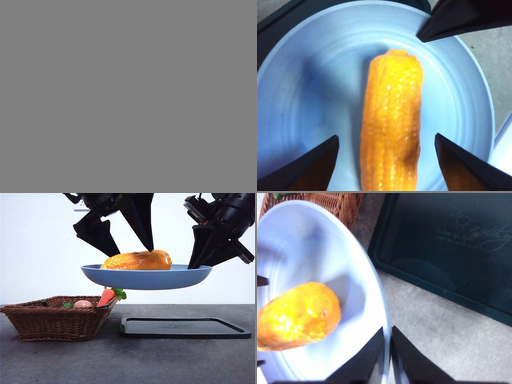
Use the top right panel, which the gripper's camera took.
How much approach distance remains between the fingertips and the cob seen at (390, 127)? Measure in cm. 2.8cm from the fingertips.
